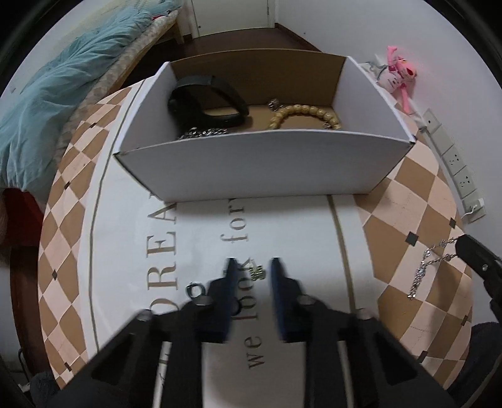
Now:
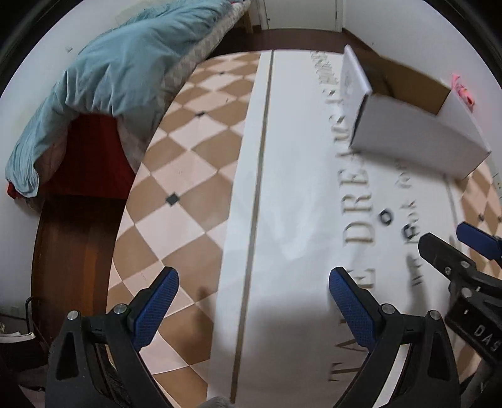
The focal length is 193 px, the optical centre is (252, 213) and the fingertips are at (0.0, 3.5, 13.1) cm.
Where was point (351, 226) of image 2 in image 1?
[156, 304]
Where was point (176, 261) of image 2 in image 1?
[64, 324]
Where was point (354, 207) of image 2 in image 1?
[158, 282]
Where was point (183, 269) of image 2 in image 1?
[68, 331]
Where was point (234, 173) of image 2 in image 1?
[78, 252]
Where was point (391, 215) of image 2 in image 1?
[203, 288]
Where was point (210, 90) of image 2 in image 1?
[79, 151]
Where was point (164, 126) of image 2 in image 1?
[50, 200]
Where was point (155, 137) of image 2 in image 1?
[45, 212]
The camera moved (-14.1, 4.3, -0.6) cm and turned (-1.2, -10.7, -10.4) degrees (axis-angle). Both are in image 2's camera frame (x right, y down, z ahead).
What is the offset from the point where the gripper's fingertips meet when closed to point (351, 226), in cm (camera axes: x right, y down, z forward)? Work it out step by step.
Same point in image 1: (156, 304)
Lens distortion: too large to triangulate
Estimated depth: about 14.2 cm
Right of the camera: about 8.1 cm
Down from the camera: about 1.1 cm
From the fingertips = (right, down, depth) - fingertips = (8.1, 1.1, 14.2) - (0.0, 3.5, 13.1) = (8.1, -2.4, 1.1) cm
Between the fingers? no
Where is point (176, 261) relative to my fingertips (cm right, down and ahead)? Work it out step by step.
Same point in image 1: (64, 324)
Lens distortion: too large to triangulate
Estimated depth: about 15.3 cm
Right of the camera: about -6.5 cm
Down from the camera: about 4.1 cm
From the fingertips = (right, down, depth) - fingertips = (-6.5, 4.1, 15.3) - (0.0, 3.5, 13.1) = (-6.5, 0.6, 2.2) cm
Between the fingers? no
